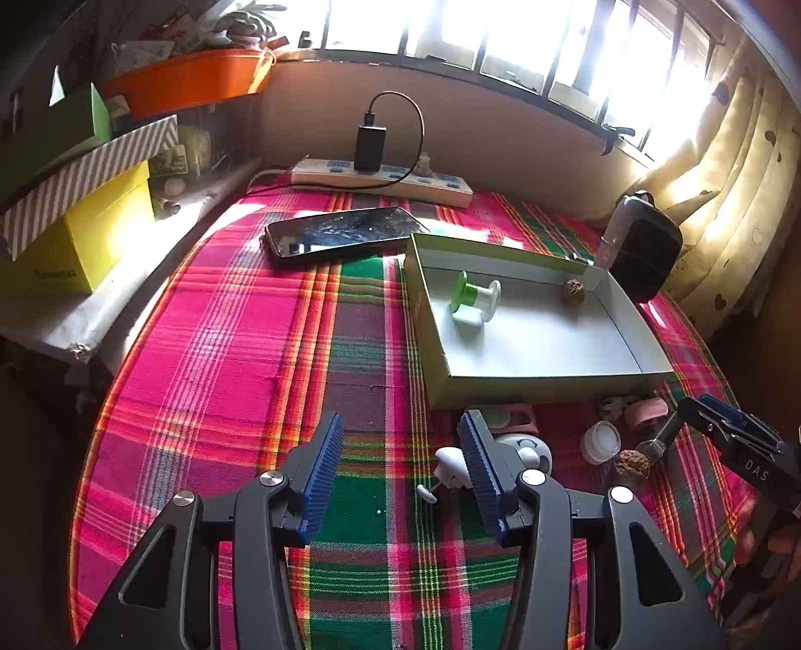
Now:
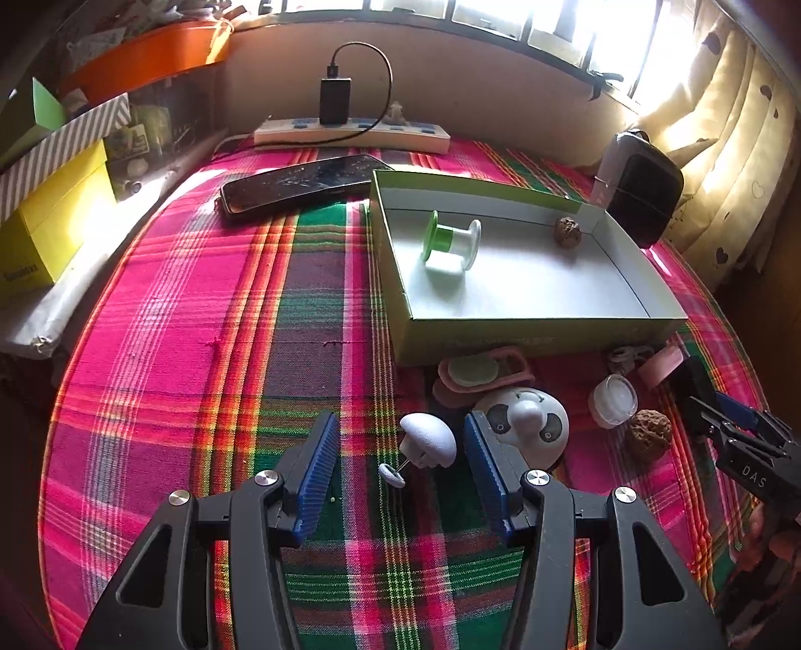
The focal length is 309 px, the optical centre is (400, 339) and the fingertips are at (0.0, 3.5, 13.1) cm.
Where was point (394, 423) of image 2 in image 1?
[427, 454]
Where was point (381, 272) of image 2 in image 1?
[417, 328]
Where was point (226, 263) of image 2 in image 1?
[277, 304]
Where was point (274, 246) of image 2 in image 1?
[321, 294]
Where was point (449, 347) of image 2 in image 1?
[473, 397]
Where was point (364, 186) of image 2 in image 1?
[399, 242]
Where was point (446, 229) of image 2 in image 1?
[472, 287]
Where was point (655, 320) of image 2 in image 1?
[644, 375]
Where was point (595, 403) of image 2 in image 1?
[585, 444]
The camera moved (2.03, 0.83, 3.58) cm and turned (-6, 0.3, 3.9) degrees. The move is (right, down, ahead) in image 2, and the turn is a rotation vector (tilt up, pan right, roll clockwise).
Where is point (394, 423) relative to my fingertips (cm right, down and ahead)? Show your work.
Same point in image 1: (427, 454)
Lens distortion: small
Corrected for the turn = (427, 454) rotated by (6, -0.3, -3.9) degrees = (431, 416)
Disparity in x = 431 - 394 = 37 px
Pixels from centre = 431 - 400 = 31 px
Depth = (focal length * move right - pixels from centre * move ahead) / disparity = (309 * 2.03 - 31 * 3.58) / 37 = (627.27 - 110.98) / 37 = 516.29 / 37 = 14.0 cm
Right of the camera = (x - centre x) * depth / focal length = (394 - 400) * 14.0 / 309 = -0.3 cm
Down from the camera = (y - centre y) * depth / focal length = (423 - 339) * 14.0 / 309 = 3.8 cm
From the fingertips = (right, down, depth) - fingertips = (-0.3, 3.8, 14.0) - (0.0, 3.5, 13.1) = (-0.3, 0.3, 0.9) cm
Between the fingers? maybe
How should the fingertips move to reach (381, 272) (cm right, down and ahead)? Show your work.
Same point in image 1: (417, 328)
Lens distortion: small
Corrected for the turn = (417, 328) rotated by (6, -0.3, -3.9) degrees = (414, 294)
Disparity in x = 414 - 381 = 33 px
Pixels from centre = 414 - 400 = 14 px
Depth = (focal length * move right - pixels from centre * move ahead) / disparity = (309 * 2.03 - 14 * 3.58) / 33 = (627.27 - 50.12) / 33 = 577.15 / 33 = 17.5 cm
Right of the camera = (x - centre x) * depth / focal length = (381 - 400) * 17.5 / 309 = -1.1 cm
Down from the camera = (y - centre y) * depth / focal length = (272 - 339) * 17.5 / 309 = -3.8 cm
From the fingertips = (right, down, depth) - fingertips = (-1.1, -3.8, 17.5) - (0.0, 3.5, 13.1) = (-1.1, -7.3, 4.4) cm
Between the fingers? no
